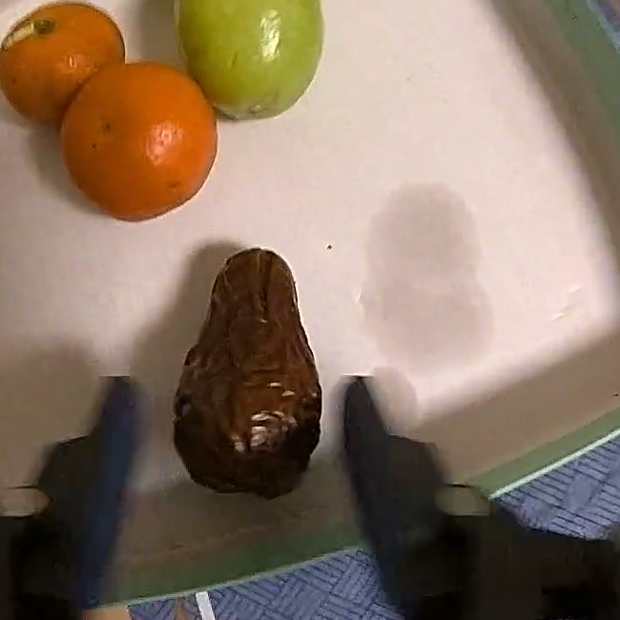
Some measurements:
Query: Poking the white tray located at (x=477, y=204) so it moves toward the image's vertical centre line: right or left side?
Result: right
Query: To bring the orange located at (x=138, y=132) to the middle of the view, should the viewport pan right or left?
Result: left
